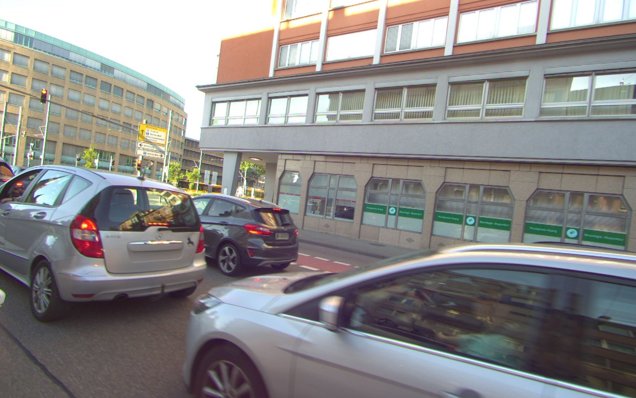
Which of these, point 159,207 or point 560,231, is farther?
point 560,231

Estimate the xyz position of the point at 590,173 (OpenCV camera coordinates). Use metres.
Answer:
(9.71, -0.87, 11.89)

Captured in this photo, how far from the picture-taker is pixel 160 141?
27495 mm

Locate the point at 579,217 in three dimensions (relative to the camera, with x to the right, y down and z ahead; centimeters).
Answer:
(976, 68, 1245)

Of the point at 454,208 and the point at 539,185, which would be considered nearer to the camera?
the point at 539,185

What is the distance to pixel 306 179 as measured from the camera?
18.3 meters

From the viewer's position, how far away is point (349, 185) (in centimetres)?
1699

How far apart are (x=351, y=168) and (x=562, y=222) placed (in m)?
9.05

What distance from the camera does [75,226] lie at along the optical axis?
3.35 metres

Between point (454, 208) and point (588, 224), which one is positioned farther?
point (454, 208)

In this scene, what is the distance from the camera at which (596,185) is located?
38.8ft

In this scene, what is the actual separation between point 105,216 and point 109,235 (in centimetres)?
20

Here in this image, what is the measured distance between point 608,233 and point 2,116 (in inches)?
3324

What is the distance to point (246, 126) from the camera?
20571 mm

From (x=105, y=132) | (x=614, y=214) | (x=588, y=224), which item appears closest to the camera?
(x=614, y=214)

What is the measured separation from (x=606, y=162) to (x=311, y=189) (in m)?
12.3

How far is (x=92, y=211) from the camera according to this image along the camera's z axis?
11.2ft

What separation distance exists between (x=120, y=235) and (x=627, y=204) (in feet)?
48.7

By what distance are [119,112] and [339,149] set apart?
251ft

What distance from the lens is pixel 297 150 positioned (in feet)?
60.1

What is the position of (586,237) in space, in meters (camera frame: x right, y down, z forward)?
(9.56, 1.32, 11.82)

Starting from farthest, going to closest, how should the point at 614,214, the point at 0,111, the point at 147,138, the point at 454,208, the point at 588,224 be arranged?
the point at 0,111 > the point at 147,138 > the point at 454,208 > the point at 588,224 > the point at 614,214

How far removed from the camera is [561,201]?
12.8 meters
